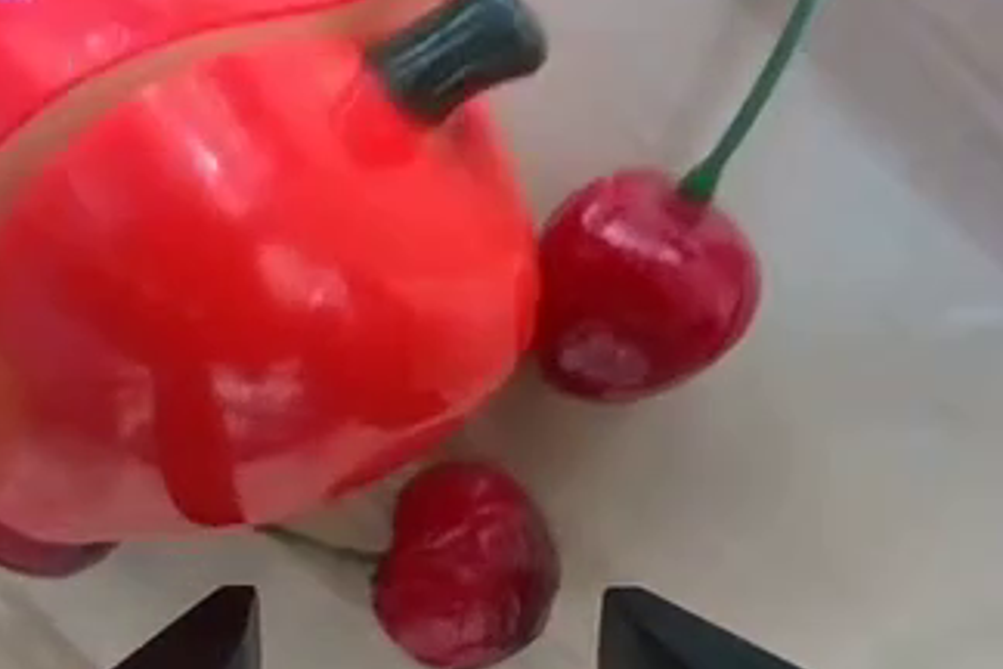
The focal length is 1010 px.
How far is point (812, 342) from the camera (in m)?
0.113
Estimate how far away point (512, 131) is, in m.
0.113
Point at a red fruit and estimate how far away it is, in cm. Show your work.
Location: (465, 583)
Opposite edges: (391, 546), (553, 596)
Size in the image = √((553 - 391)² + (596 - 546)²) = 170 px
Physical size ≈ 1.9 cm
Distance = focal length · physical size / size in the image = 1010 · 1.9 / 170 = 11.3 cm
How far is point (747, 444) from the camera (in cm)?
11.7
